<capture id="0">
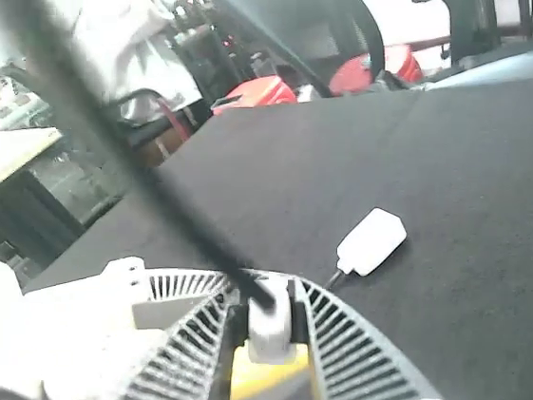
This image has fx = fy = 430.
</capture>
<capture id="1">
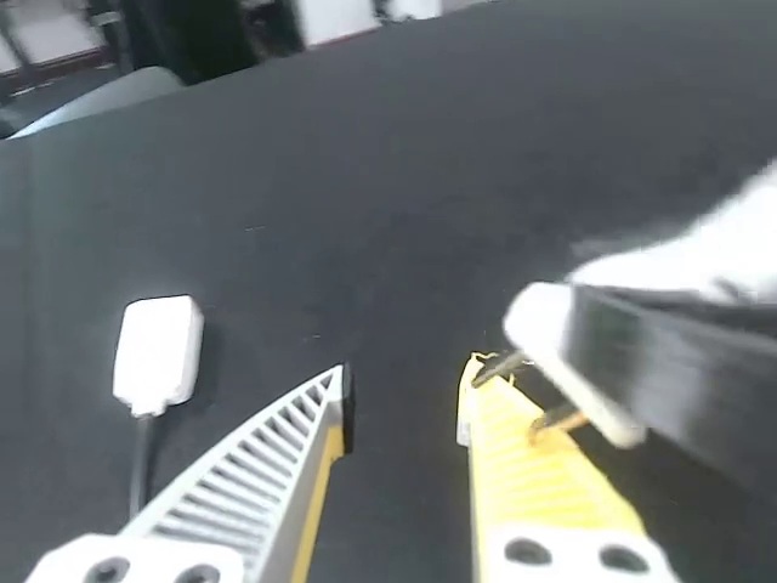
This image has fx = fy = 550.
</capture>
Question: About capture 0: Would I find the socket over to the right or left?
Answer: right

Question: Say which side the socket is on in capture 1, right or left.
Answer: left

